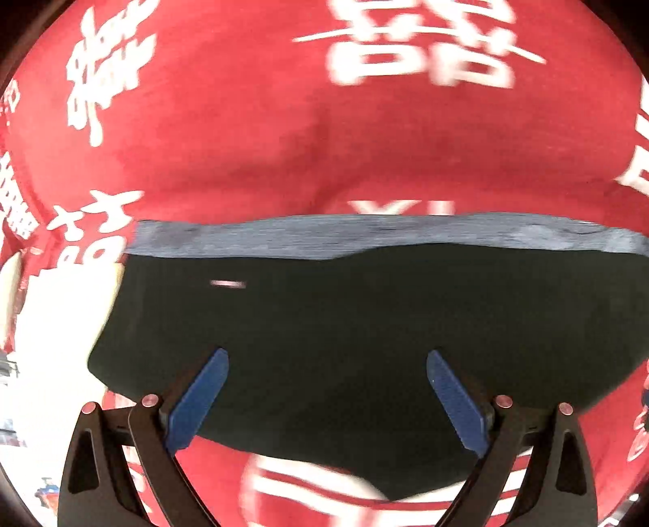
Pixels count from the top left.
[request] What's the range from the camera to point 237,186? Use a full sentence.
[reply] Point 237,186 has a depth from the camera of 19.0cm.
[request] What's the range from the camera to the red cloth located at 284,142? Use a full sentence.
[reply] The red cloth located at 284,142 has a depth from the camera of 15.5cm.
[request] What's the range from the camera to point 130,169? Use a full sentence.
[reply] Point 130,169 has a depth from the camera of 17.2cm.
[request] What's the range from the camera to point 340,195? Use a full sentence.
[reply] Point 340,195 has a depth from the camera of 18.6cm.
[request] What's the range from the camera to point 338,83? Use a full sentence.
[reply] Point 338,83 has a depth from the camera of 11.0cm.
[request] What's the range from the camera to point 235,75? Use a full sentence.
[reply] Point 235,75 has a depth from the camera of 10.7cm.
